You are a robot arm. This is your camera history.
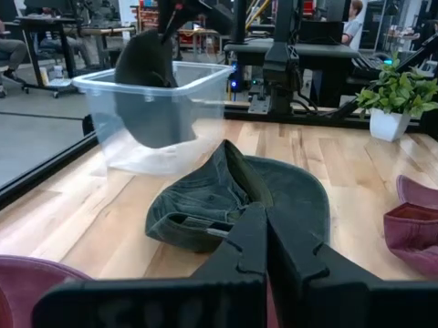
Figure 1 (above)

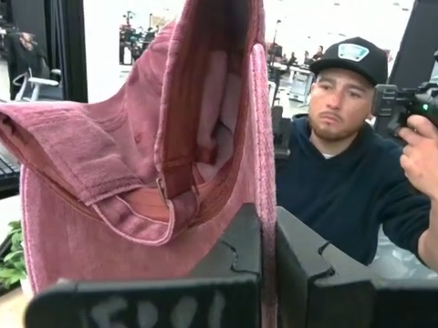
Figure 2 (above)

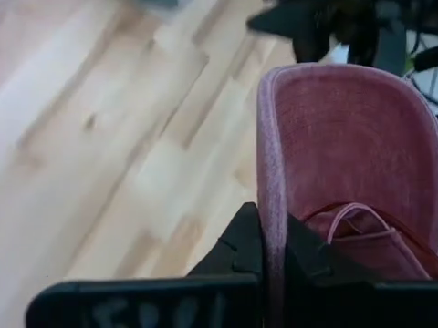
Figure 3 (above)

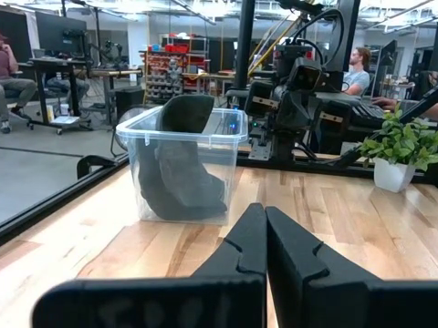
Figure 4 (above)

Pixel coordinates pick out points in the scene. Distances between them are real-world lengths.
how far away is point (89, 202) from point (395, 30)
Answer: 504 cm
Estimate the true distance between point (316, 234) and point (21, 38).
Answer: 520 cm
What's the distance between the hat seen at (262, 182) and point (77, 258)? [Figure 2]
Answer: 14 cm
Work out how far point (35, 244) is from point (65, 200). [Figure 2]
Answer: 3 cm
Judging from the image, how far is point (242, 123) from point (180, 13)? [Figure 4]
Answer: 502 cm
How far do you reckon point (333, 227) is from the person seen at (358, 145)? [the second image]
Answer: 21 cm
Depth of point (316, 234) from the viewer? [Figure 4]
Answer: 45 cm
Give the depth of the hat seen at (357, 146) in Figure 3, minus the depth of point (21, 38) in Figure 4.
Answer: -419 cm
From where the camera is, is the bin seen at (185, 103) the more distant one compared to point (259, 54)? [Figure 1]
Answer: no
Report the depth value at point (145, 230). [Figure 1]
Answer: 33 cm
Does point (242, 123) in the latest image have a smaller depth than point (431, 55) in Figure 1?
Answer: yes
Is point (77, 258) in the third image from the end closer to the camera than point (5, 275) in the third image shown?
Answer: yes
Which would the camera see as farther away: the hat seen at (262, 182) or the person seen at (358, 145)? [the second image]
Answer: the person
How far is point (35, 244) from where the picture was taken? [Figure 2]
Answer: 18 cm
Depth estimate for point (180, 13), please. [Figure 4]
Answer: 486 cm
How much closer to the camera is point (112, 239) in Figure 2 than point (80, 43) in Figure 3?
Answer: 22 cm
